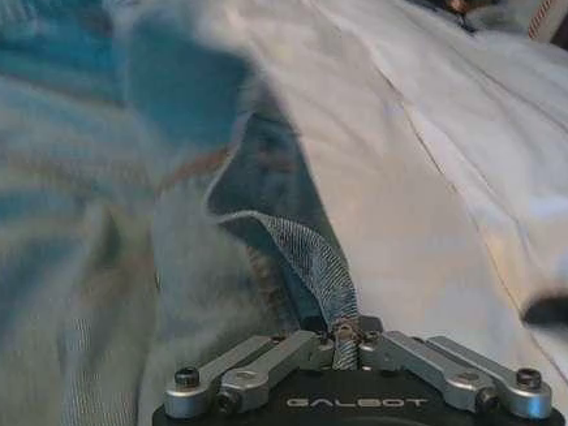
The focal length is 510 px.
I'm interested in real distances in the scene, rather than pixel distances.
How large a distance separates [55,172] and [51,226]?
51mm

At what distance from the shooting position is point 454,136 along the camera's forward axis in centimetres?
57.3

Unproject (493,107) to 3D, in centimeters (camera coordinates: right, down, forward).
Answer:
(27.2, -13.8, 64.5)

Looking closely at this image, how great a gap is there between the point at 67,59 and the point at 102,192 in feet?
0.481

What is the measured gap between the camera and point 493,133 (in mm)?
573

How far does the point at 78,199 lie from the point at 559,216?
1.306 feet

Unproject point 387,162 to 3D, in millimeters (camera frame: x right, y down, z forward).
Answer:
(106, -52, 516)

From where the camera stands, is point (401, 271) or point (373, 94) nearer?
point (401, 271)

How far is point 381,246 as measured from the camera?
14.98 inches

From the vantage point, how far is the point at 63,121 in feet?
1.160

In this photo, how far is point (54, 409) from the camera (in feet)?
0.655

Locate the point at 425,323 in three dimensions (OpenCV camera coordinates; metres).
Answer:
(0.091, 0.071, 0.323)

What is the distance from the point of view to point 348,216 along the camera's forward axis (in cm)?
40.1

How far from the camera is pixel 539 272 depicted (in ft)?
1.272

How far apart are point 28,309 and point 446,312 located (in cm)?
24.8

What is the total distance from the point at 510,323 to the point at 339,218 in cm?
14.4

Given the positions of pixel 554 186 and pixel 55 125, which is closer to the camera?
pixel 55 125

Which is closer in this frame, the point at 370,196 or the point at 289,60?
the point at 370,196

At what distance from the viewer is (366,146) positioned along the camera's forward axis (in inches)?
21.04

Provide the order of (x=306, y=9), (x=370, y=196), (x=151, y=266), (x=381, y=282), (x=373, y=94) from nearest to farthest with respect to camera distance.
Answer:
1. (x=151, y=266)
2. (x=381, y=282)
3. (x=370, y=196)
4. (x=373, y=94)
5. (x=306, y=9)

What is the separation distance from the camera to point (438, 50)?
0.840 metres

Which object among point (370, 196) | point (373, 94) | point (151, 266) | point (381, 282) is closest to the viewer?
point (151, 266)

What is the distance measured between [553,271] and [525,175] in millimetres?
144
